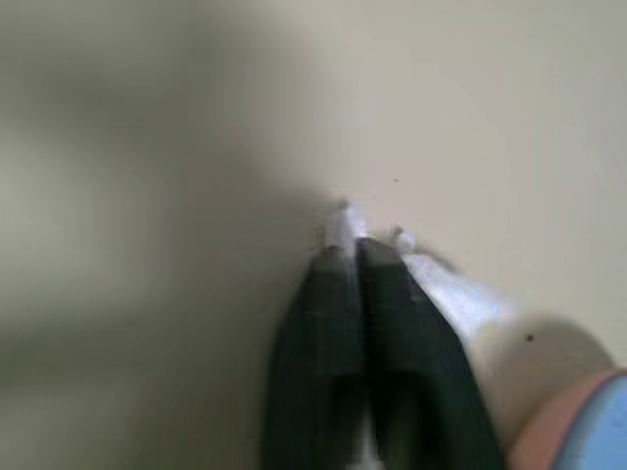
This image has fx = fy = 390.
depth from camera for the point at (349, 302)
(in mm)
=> Roughly 70 millimeters
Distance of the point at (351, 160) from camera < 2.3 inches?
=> Nope
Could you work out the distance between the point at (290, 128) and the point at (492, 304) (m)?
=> Roughly 0.08 meters
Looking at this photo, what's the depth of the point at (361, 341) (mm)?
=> Roughly 67 millimeters
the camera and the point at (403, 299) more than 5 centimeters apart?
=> Yep
